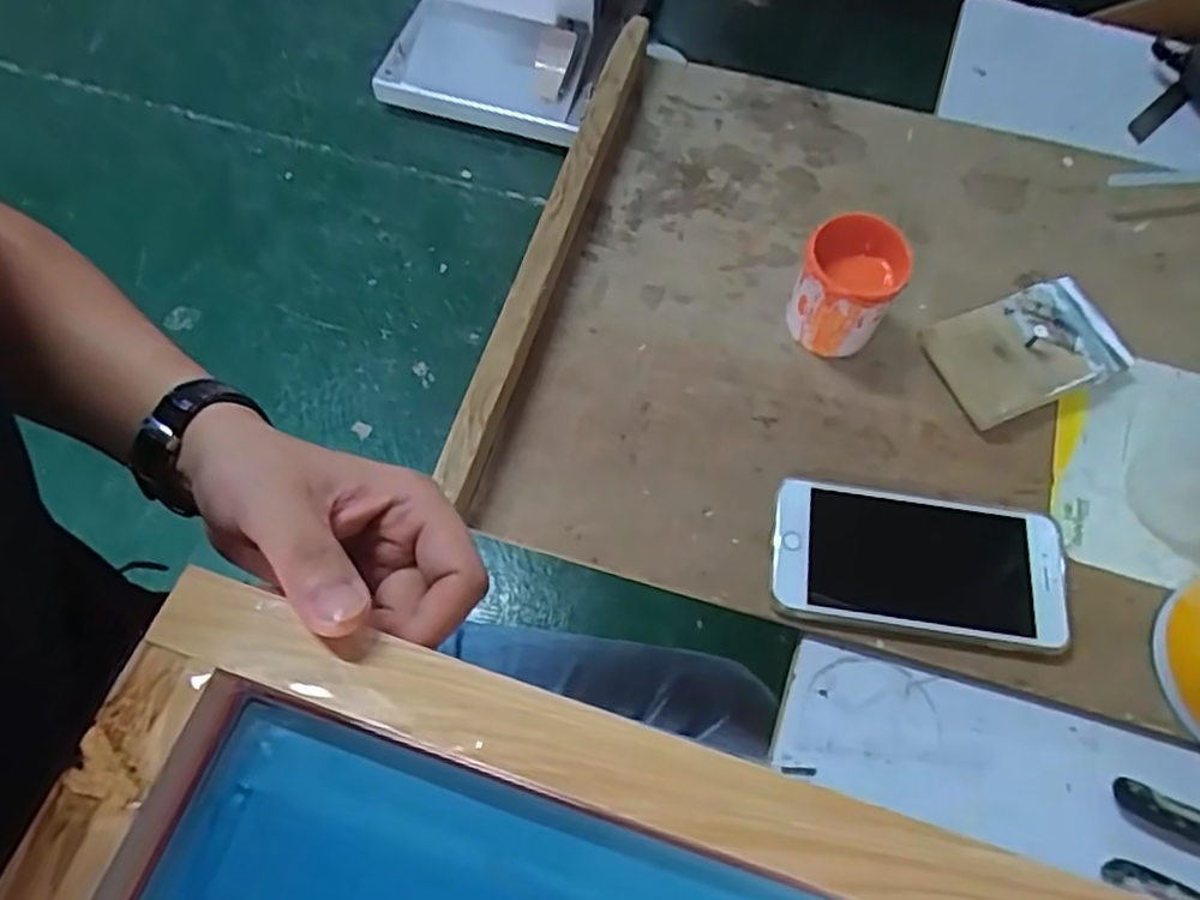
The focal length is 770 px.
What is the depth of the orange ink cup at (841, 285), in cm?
46.7
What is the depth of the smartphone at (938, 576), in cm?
42.3
